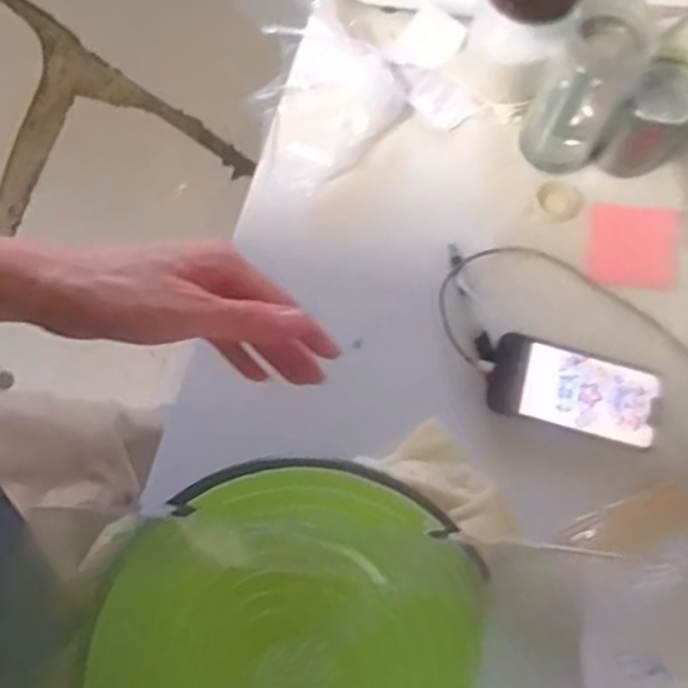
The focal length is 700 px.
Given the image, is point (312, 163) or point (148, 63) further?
point (148, 63)

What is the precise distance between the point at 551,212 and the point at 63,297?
0.466 meters

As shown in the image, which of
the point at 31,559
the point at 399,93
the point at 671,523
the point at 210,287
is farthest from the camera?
the point at 399,93

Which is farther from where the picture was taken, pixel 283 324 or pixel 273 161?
pixel 273 161

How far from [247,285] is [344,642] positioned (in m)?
0.253

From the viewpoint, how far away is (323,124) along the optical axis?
2.205ft

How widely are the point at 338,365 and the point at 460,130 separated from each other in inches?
10.15

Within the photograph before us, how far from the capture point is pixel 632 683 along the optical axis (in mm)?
571

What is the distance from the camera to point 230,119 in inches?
72.31

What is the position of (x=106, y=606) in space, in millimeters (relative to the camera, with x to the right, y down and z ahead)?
(-160, 176, 482)

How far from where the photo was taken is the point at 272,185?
67.0 cm

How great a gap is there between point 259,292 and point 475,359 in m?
0.298

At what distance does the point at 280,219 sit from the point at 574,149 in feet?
0.922

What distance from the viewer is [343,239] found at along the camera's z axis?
26.03 inches

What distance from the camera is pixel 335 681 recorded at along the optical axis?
1.537 ft

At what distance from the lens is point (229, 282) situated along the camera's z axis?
1.203ft

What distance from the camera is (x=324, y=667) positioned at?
0.470 m

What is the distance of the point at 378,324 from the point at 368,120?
195mm

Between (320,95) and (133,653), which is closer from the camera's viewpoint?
(133,653)

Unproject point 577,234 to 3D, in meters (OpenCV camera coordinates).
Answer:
(0.217, -0.103, 0.647)

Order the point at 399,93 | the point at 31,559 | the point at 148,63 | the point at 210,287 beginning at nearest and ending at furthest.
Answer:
the point at 210,287, the point at 31,559, the point at 399,93, the point at 148,63

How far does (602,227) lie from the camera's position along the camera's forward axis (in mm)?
645

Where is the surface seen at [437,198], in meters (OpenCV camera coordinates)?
(0.089, -0.140, 0.660)
